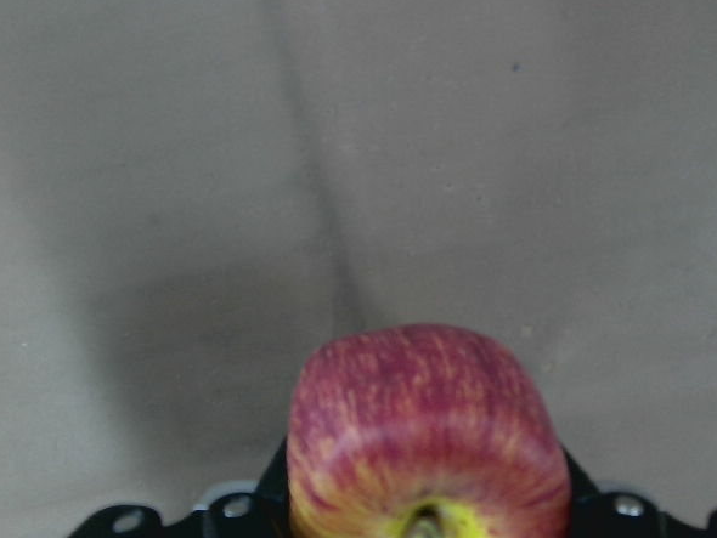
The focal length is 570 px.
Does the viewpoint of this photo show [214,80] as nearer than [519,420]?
No

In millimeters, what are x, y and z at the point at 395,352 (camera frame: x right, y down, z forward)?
(8, 17, 118)

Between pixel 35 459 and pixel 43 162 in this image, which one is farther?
pixel 35 459

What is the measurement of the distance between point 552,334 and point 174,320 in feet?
0.385

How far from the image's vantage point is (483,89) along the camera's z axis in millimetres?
157

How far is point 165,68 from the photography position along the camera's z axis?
0.520 feet

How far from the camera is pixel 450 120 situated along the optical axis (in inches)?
6.26

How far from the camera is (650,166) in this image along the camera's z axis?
0.527 feet

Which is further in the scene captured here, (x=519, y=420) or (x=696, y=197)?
(x=696, y=197)

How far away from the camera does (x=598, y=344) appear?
0.573 ft

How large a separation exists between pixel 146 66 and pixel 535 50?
10.8 centimetres

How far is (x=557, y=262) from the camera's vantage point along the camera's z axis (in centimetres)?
16.9

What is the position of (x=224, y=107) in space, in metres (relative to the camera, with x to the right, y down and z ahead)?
(-0.038, -0.046, 0.160)

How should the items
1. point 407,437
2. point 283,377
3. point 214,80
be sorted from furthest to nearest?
1. point 283,377
2. point 214,80
3. point 407,437

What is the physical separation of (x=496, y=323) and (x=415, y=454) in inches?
3.08

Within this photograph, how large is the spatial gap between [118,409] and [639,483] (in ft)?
0.571

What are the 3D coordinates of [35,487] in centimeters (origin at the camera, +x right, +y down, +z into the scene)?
(-11.1, 7.5, 19.6)

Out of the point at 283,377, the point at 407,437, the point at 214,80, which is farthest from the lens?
the point at 283,377

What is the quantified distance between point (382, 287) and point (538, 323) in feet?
0.162

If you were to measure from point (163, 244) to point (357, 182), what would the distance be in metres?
0.062

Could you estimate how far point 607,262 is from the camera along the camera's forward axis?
0.168 m

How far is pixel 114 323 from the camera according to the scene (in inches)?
7.08

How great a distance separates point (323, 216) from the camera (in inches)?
6.58
